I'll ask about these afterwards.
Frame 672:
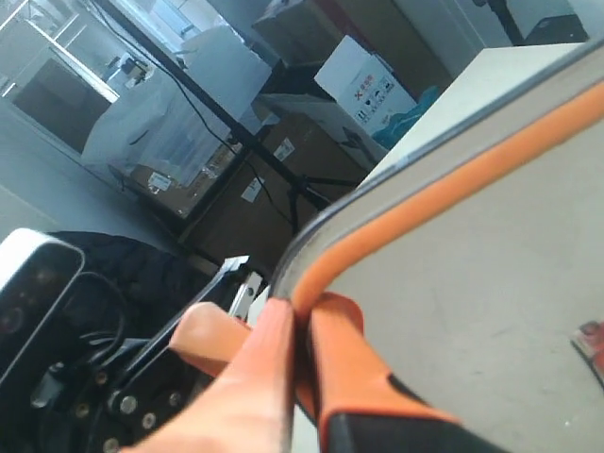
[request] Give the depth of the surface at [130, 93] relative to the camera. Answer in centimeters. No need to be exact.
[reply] 168
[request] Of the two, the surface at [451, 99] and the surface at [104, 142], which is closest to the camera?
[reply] surface at [451, 99]
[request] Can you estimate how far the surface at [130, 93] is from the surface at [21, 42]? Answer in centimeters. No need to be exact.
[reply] 64
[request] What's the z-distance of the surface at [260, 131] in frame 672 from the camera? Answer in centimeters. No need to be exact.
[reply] 173
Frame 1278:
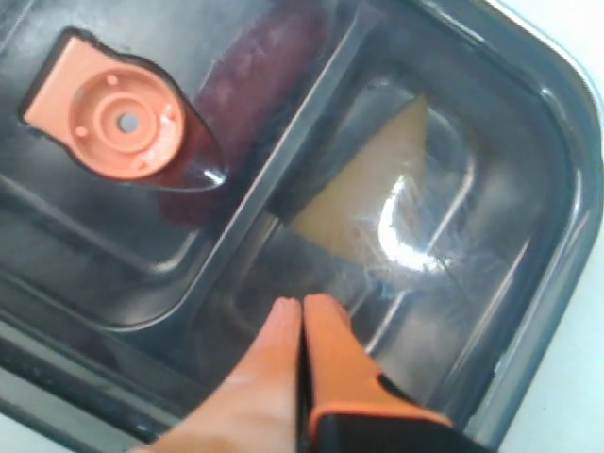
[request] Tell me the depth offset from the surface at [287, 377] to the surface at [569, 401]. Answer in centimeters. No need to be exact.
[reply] 11
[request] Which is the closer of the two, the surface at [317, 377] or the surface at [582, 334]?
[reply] surface at [317, 377]
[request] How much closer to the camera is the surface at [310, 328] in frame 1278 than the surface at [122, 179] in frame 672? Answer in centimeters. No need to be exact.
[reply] 159
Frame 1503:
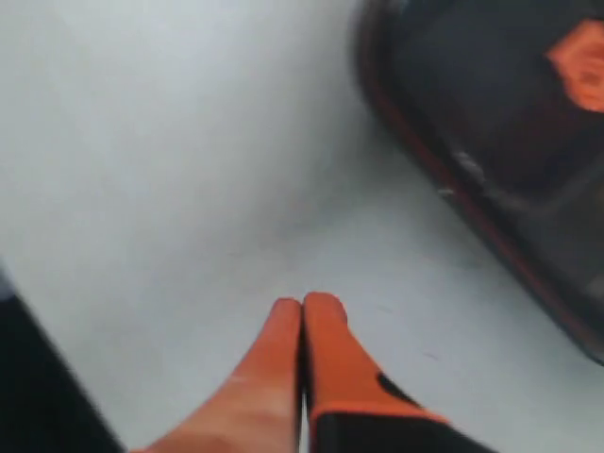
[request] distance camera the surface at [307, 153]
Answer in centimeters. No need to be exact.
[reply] 26
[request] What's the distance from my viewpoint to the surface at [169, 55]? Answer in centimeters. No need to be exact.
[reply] 26
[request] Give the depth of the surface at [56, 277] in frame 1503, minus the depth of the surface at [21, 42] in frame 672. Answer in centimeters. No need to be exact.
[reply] -166
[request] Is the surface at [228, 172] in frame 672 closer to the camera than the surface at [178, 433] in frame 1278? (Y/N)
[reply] N
